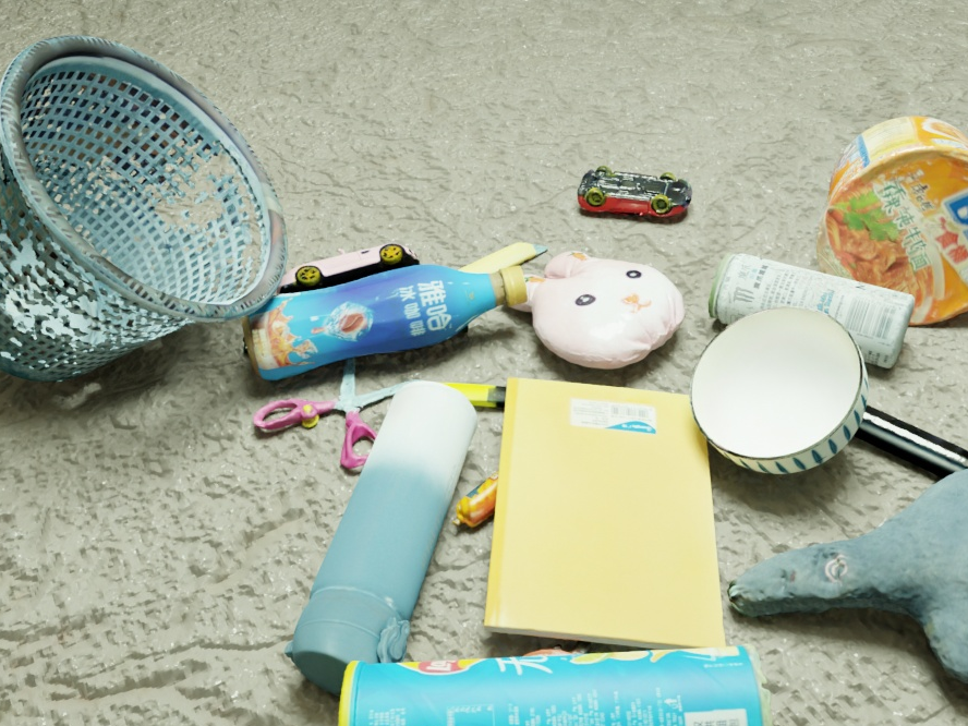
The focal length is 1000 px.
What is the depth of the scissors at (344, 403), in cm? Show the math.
Opposite edges: (255, 412), (363, 465)
True size across the line of sight: about 9.1 cm
Apparent size = sqrt((363 - 255)^2 + (465 - 412)^2) = 120 px
Distance from the camera = focal length * true size / apparent size = 1000 * 9.1 / 120 = 75.8 cm
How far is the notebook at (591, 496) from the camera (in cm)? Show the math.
Opposite edges: (604, 386), (604, 644)
True size across the line of sight: about 17.0 cm
Apparent size = 644 - 386 = 258 px
Distance from the camera = focal length * true size / apparent size = 1000 * 17.0 / 258 = 65.9 cm
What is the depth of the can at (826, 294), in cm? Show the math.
Opposite edges: (713, 281), (905, 335)
True size across the line of sight: about 15.5 cm
Apparent size = sqrt((905 - 713)^2 + (335 - 281)^2) = 199 px
Distance from the camera = focal length * true size / apparent size = 1000 * 15.5 / 199 = 77.9 cm
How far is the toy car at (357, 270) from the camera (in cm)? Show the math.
Opposite edges: (280, 286), (413, 252)
True size across the line of sight: about 11.5 cm
Apparent size = sqrt((413 - 280)^2 + (286 - 252)^2) = 137 px
Distance from the camera = focal length * true size / apparent size = 1000 * 11.5 / 137 = 83.9 cm
